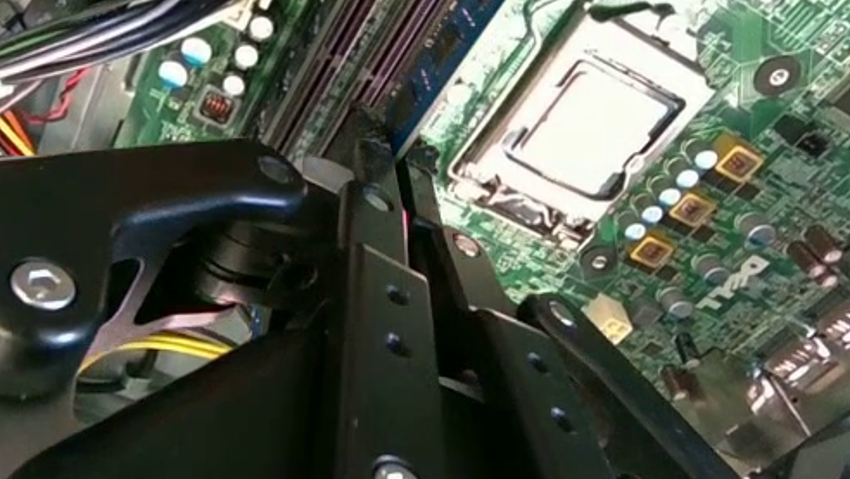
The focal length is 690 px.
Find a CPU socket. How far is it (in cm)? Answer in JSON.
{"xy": [603, 99], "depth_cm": 18.6}
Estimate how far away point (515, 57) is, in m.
0.184
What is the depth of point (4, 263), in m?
0.071
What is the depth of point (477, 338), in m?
0.098
